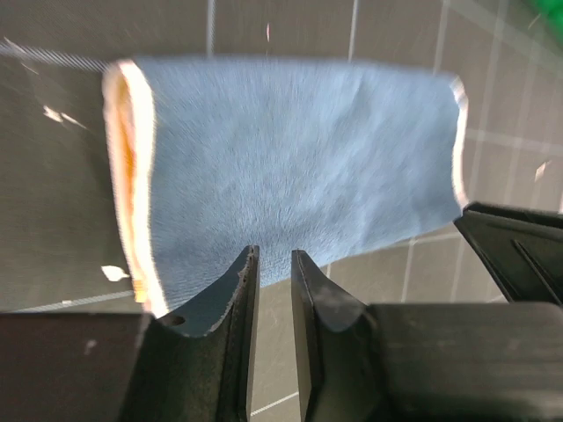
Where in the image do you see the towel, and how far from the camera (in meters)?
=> column 290, row 167, 0.206 m
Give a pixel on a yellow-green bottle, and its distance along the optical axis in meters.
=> There isn't a yellow-green bottle in this view.
